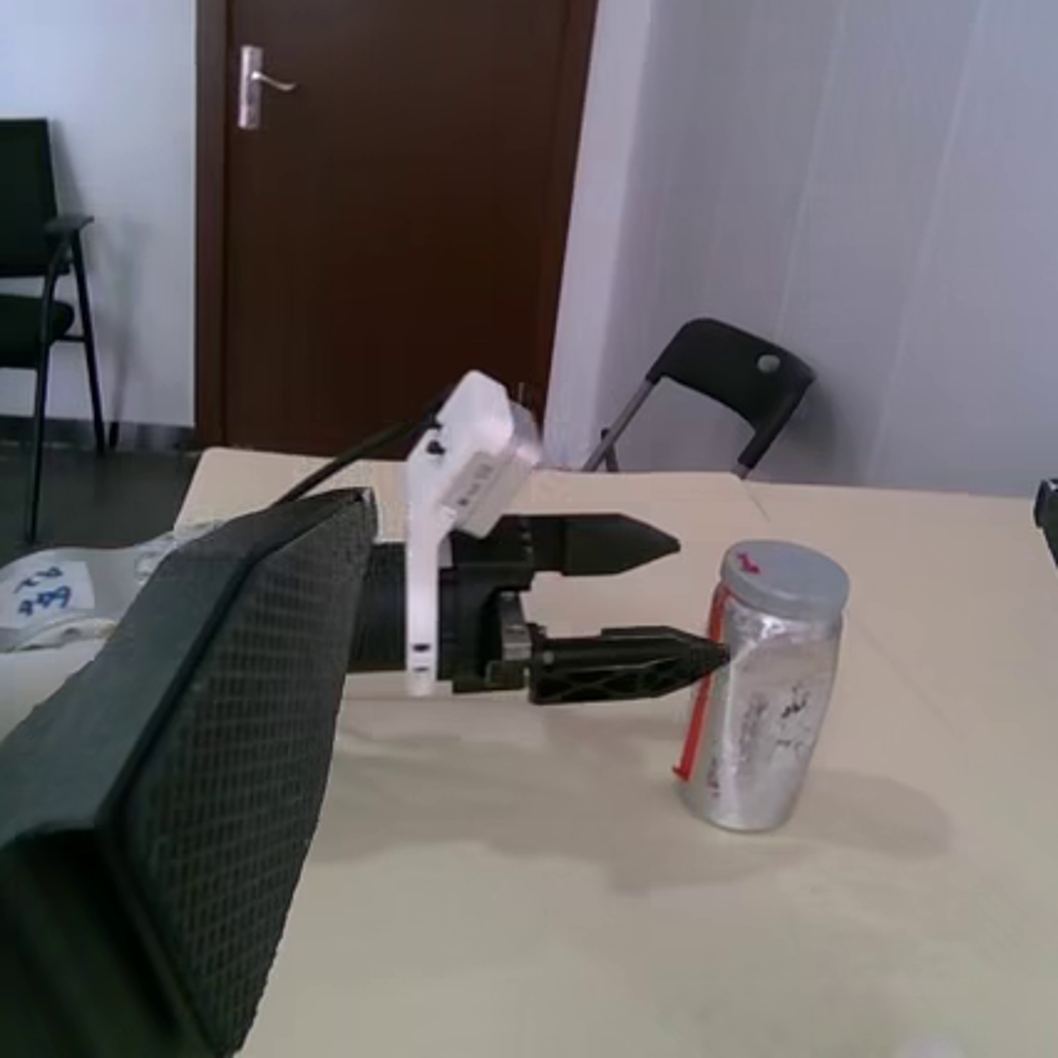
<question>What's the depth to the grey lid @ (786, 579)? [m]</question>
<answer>That's 0.368m.</answer>
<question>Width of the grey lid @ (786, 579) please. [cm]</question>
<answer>4.7cm, roughly.</answer>
